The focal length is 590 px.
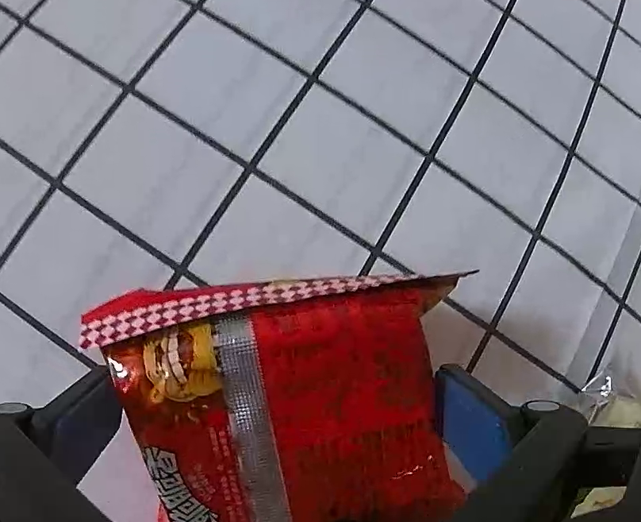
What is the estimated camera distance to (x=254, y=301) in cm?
12.7

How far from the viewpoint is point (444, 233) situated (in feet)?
0.621

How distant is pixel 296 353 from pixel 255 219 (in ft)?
0.197

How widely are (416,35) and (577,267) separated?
3.94 inches

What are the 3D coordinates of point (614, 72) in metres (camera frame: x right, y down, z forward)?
(0.125, -0.077, 0.219)

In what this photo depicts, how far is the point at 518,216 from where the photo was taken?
19.7cm

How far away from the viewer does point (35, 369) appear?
15.4cm

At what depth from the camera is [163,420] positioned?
0.405ft

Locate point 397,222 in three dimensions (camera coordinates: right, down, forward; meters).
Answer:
(0.024, -0.012, 0.186)

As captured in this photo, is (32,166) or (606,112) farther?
(606,112)

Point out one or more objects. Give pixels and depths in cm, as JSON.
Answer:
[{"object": "red noodle packet", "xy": [301, 418], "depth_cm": 12.8}]

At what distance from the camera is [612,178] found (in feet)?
0.689

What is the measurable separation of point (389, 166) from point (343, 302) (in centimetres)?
7.3

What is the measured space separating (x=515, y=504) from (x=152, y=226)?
12.9 cm

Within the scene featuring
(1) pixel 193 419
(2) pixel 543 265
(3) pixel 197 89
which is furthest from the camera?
(2) pixel 543 265

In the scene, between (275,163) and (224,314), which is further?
(275,163)

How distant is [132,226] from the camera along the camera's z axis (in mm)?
167

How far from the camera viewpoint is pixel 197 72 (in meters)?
0.177
